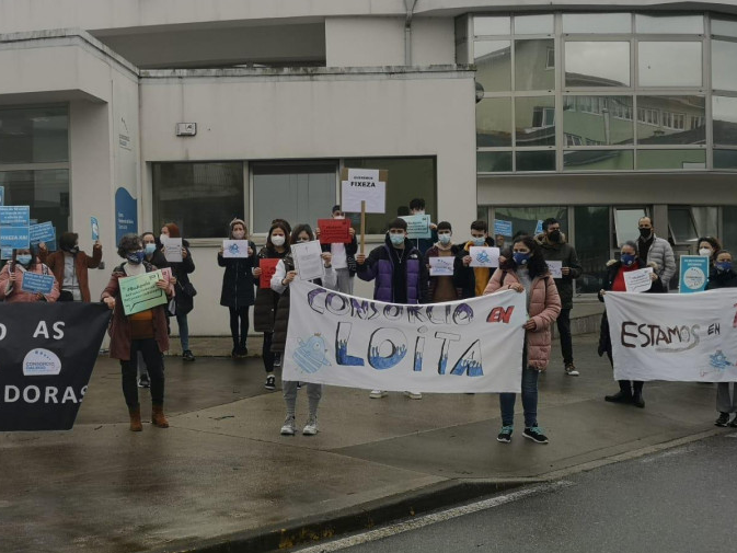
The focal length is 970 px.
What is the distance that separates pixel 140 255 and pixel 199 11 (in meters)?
16.6

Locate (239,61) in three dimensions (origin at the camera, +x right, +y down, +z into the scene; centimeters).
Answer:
(-343, -569, 2551)

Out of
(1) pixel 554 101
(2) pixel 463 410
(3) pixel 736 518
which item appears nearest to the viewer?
(3) pixel 736 518

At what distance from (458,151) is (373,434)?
742 centimetres

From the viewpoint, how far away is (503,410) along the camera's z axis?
8.76 metres

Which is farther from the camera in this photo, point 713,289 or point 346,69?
point 346,69

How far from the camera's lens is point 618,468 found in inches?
321

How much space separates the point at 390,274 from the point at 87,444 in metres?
3.90

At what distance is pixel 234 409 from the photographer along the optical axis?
9893mm

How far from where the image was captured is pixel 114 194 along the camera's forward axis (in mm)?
13980

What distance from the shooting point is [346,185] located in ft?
35.3

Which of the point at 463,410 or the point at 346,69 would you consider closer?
the point at 463,410

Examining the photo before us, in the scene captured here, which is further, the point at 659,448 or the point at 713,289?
the point at 713,289

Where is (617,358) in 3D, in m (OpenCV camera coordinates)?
(2.67, 0.88, 10.59)

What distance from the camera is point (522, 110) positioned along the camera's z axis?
2385 cm

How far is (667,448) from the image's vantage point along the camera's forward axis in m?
9.03

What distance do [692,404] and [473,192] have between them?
5.34 meters

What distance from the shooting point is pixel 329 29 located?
2419 cm

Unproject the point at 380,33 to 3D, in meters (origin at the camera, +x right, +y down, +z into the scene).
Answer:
(0.30, -6.12, 24.32)

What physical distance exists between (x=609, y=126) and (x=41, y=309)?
1840 centimetres

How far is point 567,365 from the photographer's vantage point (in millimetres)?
12674

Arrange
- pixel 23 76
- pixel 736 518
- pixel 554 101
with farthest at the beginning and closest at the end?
1. pixel 554 101
2. pixel 23 76
3. pixel 736 518

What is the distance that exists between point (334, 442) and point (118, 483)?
6.95 ft
